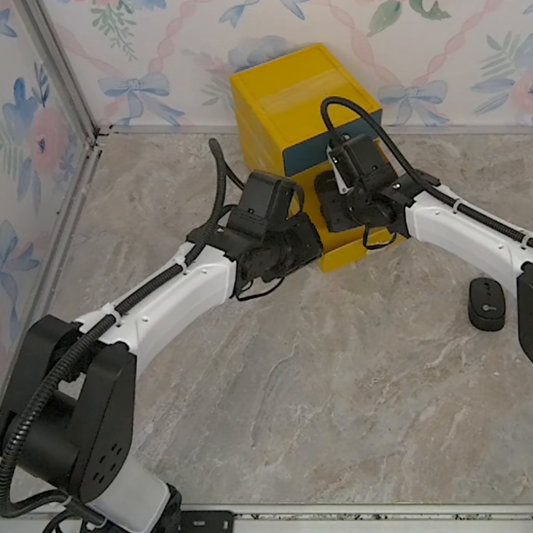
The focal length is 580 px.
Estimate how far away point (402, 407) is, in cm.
87.6
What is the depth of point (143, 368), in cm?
50.8
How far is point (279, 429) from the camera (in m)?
0.85
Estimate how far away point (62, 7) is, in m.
1.04
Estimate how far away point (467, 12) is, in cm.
106.7
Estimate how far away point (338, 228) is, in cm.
90.1
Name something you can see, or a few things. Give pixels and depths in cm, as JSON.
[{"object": "black computer mouse", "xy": [487, 296], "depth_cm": 96.7}]
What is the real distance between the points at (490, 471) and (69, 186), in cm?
95.3
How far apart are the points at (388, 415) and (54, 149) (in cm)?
81.3
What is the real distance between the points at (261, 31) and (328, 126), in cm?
32.6
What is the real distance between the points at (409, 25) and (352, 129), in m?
0.28
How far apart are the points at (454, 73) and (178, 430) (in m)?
0.81
